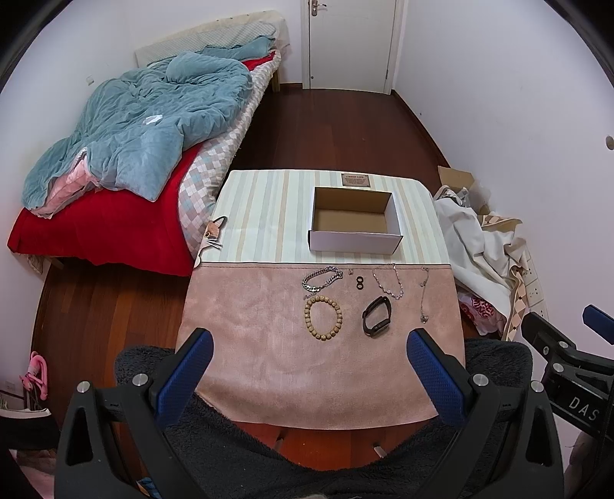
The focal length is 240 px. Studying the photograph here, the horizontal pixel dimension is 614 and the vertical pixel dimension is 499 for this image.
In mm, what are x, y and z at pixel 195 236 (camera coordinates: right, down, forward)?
(-314, -67, 597)

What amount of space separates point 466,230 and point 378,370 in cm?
72.5

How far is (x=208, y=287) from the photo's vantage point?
1.478ft

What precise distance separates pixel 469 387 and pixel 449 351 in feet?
1.346

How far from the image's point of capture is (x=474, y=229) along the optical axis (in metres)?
0.748

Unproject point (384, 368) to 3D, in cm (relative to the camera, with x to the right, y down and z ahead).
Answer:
(13.4, 19.2, 37.4)

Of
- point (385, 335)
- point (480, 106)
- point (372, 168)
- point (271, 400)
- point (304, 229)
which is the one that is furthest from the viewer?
point (372, 168)

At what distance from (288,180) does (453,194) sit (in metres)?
0.786

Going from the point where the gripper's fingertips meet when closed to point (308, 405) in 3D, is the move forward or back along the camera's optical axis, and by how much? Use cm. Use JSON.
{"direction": "forward", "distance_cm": 21.4}

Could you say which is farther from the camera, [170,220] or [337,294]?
[170,220]

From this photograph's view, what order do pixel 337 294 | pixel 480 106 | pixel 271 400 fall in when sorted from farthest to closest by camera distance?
pixel 480 106
pixel 337 294
pixel 271 400

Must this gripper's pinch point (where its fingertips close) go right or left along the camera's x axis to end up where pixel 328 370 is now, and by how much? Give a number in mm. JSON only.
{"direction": "right", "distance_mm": 34}

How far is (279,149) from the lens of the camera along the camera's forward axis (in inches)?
54.31

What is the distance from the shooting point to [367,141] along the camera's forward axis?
1.447 m

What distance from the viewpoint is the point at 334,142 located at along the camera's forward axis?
1426 mm

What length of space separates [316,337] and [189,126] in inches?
25.84

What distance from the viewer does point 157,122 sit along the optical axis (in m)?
0.539

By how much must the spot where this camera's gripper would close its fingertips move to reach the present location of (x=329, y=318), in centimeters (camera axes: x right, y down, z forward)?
(3.8, 7.1, 29.2)

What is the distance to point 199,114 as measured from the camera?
580 mm

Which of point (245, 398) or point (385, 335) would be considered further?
point (385, 335)

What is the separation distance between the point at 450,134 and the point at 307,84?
1590mm

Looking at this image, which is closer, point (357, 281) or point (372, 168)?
point (357, 281)

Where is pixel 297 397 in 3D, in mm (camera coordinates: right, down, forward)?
(-19, 230, 351)

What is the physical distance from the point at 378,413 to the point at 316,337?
183 mm

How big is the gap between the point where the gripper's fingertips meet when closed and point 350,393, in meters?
0.304

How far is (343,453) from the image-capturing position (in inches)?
24.05

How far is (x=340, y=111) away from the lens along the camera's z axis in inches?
66.38
